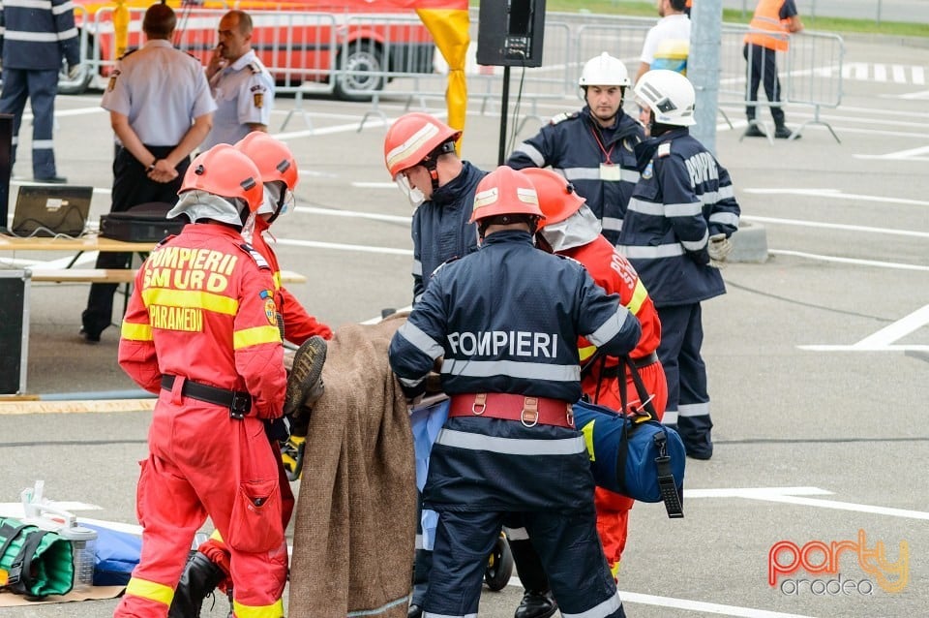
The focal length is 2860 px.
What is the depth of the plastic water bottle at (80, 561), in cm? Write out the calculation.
Opposite edges: (72, 526), (89, 588)
Physical size ≈ 25.5 cm
Size in pixels = sqrt((89 - 72)^2 + (588 - 526)^2) = 64 px
Distance from the camera = focal length * physical size / size in pixels = 2860 * 25.5 / 64 = 1139.5 cm
